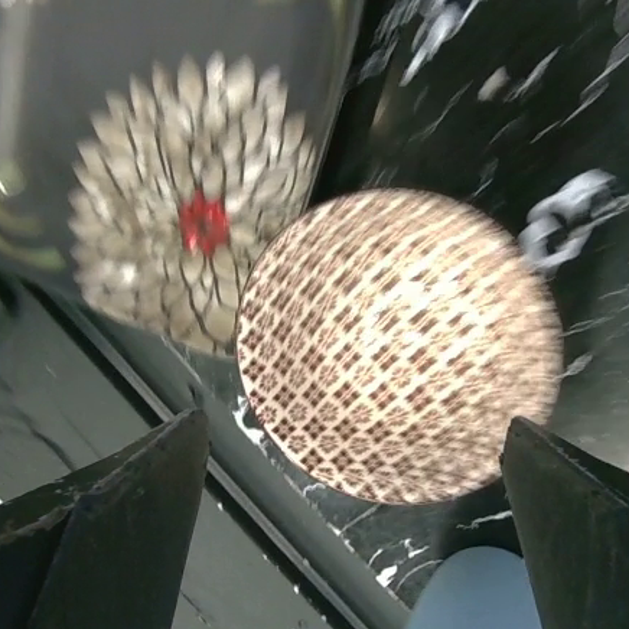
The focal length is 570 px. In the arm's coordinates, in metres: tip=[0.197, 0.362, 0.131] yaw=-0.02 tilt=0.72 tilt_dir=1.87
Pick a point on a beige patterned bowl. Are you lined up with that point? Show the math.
Beige patterned bowl: at (400, 331)
Going straight down, the gripper lands at: (387, 382)
Offset right in the image ≈ 0.005 m
Offset up in the image ≈ 0.018 m
Image right, in the arm's axes = (cos(yaw), sin(yaw)) = (cos(-0.02), sin(-0.02)) = (1.000, -0.020)
Image up, in the arm's axes = (-sin(yaw), cos(yaw)) = (0.020, 1.000)
Move = offset right × image right + offset up × image up = 0.005 × (1.000, -0.020) + 0.018 × (0.020, 1.000) = (0.005, 0.018) m
New position = tip + move = (0.197, 0.362) + (0.005, 0.018) = (0.202, 0.380) m
Length of the move = √(0.005² + 0.018²) = 0.019 m
Lined up (within 0.02 m)? 0.019 < 0.02, so yes
